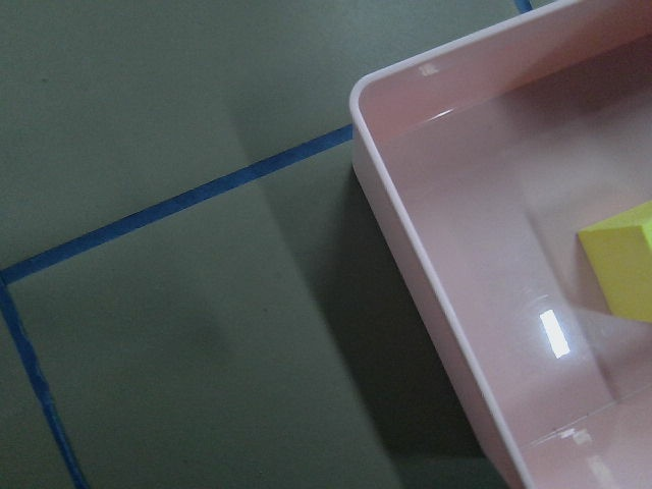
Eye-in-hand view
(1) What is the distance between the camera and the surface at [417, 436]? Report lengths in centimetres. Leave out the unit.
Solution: 30.9
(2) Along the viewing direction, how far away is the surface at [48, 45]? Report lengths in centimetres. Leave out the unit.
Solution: 31.7
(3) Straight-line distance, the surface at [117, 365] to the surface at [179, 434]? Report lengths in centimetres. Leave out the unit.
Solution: 6.0
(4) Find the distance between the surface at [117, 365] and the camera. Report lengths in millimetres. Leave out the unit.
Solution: 305
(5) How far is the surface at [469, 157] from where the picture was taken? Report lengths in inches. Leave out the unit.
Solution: 12.7
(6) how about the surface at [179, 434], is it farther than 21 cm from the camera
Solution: yes
